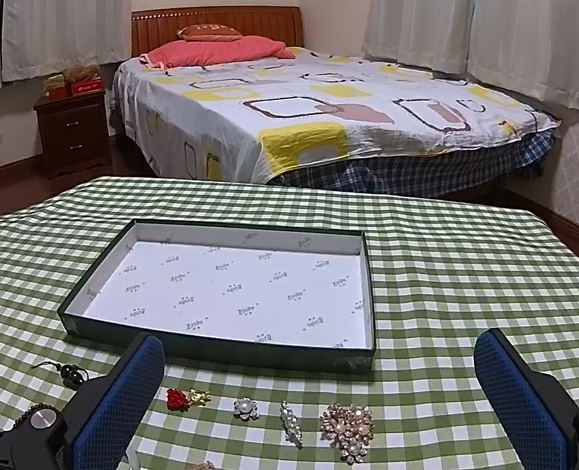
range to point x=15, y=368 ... 323 mm.
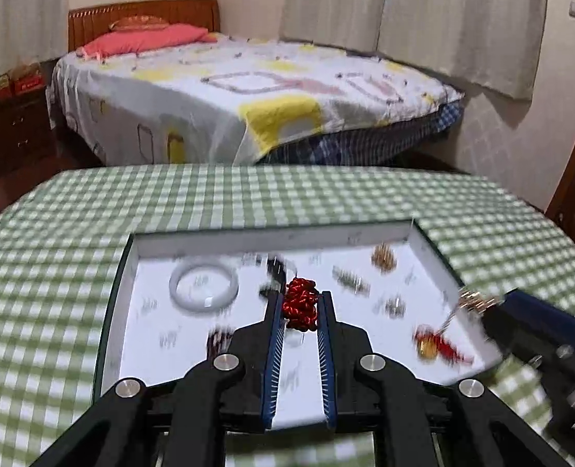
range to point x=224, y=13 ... 2323 mm.
